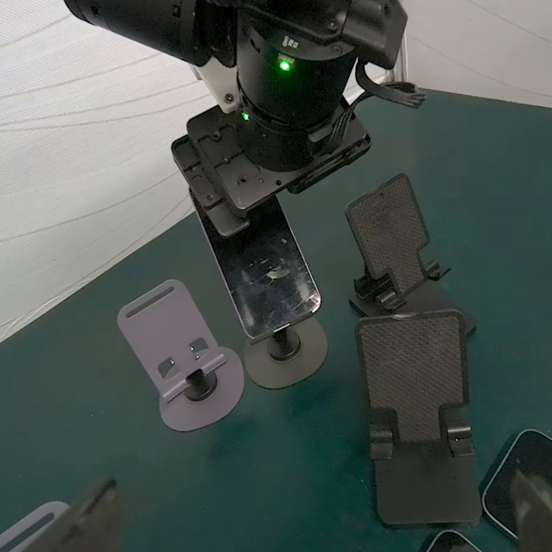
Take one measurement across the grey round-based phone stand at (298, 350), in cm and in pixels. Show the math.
True size ≈ 8.1 cm
Edges: (249, 375), (326, 337)
Size in the image = sqrt((326 - 249)^2 + (375 - 337)^2) = 86 px
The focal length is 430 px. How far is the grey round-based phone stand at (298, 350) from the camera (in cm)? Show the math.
Distance = focal length * true size / size in the image = 430 * 8.1 / 86 = 40.5 cm
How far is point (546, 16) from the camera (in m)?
0.645
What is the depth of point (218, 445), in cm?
37.0
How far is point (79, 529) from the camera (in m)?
0.076
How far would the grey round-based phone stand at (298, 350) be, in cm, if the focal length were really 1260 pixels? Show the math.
Distance = focal length * true size / size in the image = 1260 * 8.1 / 86 = 118.7 cm
